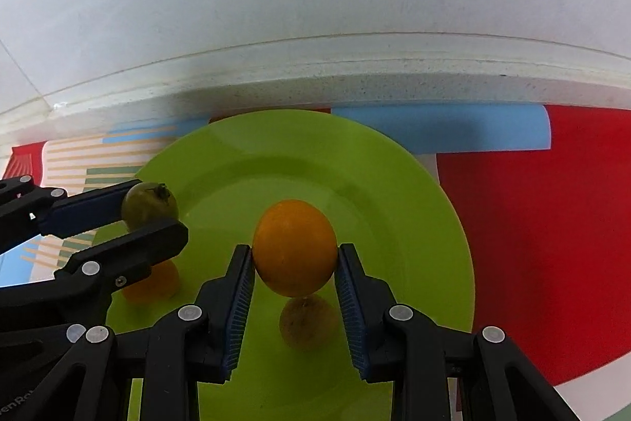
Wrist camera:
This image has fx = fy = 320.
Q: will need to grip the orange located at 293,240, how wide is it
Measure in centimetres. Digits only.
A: 3.0
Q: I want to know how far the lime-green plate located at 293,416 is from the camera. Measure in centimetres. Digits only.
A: 11.2
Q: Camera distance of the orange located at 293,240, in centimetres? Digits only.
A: 10.4
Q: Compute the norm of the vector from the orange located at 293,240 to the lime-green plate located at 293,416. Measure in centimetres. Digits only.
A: 9.0
